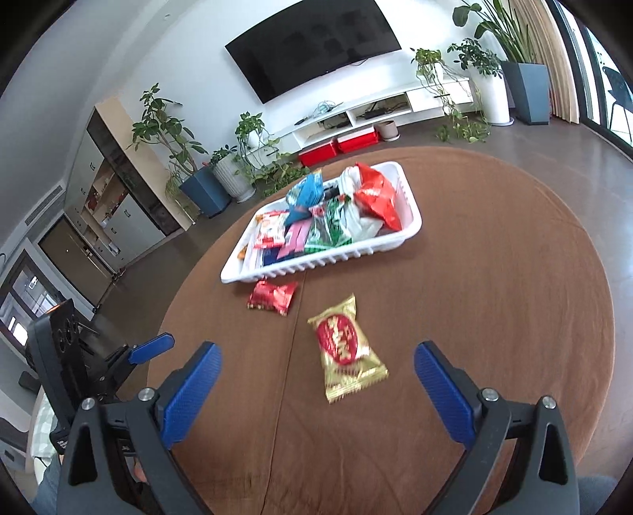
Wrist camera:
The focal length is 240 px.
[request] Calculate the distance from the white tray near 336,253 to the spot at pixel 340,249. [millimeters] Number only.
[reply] 7
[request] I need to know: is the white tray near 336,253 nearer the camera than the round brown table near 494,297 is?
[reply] nope
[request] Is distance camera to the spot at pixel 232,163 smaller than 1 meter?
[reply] nope
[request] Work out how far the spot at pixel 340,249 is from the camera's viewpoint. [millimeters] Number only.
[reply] 253
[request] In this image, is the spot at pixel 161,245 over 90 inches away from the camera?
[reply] yep
